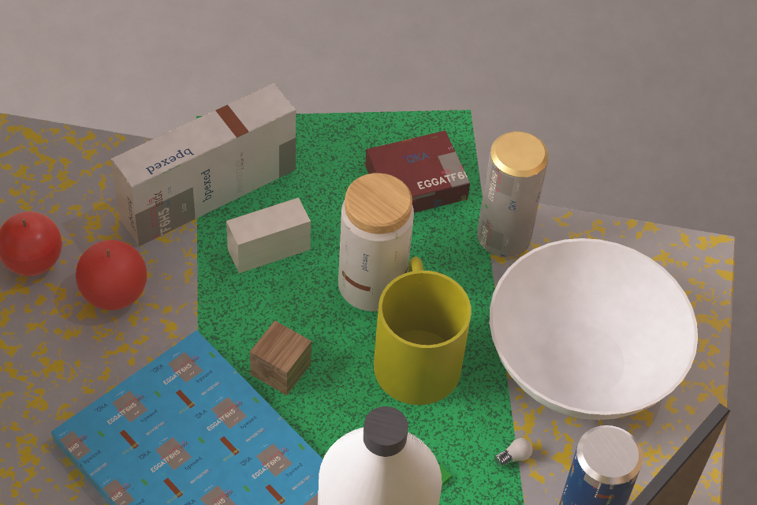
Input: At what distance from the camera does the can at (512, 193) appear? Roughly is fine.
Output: approximately 1.4m
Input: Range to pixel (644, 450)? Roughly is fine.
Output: approximately 1.4m
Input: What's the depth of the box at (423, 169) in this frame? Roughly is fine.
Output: approximately 1.6m
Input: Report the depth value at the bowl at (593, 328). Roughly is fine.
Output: approximately 1.5m
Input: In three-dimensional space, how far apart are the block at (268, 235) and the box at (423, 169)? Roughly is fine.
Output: approximately 0.2m
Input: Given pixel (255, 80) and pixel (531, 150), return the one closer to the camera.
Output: pixel (531, 150)
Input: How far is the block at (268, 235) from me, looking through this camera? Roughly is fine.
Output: approximately 1.5m
